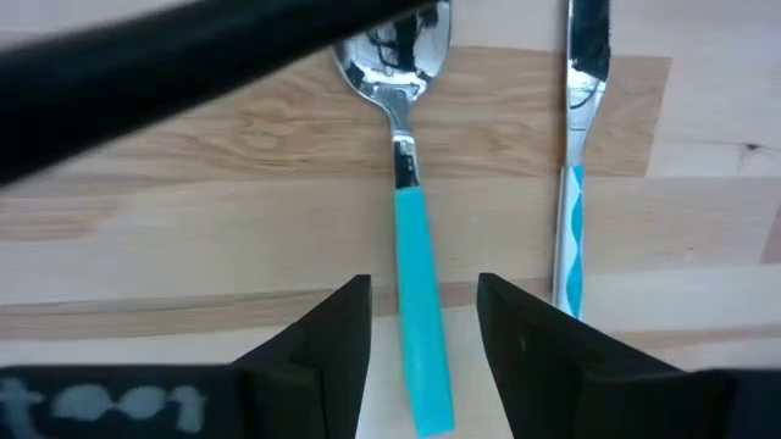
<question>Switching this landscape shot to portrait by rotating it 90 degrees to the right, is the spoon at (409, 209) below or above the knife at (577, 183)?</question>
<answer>above</answer>
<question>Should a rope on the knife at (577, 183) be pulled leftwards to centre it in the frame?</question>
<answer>yes</answer>
